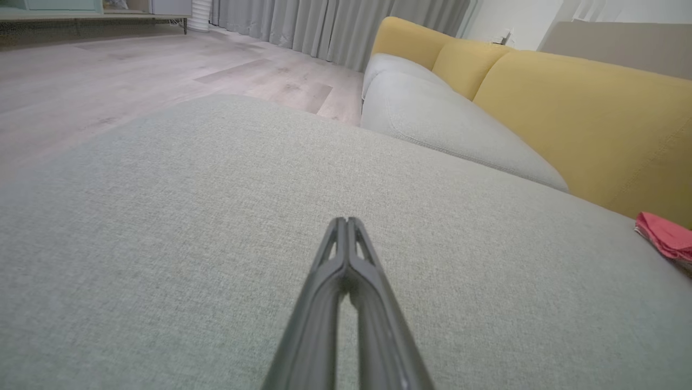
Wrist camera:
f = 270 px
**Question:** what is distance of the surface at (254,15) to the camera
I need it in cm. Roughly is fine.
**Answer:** About 317 centimeters.

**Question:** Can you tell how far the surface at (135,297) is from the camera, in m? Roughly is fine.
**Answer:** About 0.15 meters.

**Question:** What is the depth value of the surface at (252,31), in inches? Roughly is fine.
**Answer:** About 128 inches.

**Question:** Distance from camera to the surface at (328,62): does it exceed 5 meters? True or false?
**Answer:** False.

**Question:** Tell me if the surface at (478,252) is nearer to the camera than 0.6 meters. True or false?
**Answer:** True.

